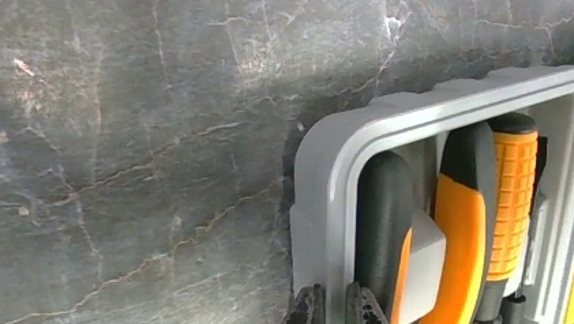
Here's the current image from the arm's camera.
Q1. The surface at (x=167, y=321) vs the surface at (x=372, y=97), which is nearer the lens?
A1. surface at (x=167, y=321)

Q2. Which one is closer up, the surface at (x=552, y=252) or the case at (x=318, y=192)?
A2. case at (x=318, y=192)

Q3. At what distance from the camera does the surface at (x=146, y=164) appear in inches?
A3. 5.1

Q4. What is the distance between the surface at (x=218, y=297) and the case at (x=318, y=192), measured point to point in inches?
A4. 1.6

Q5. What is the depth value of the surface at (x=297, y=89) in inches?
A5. 5.9

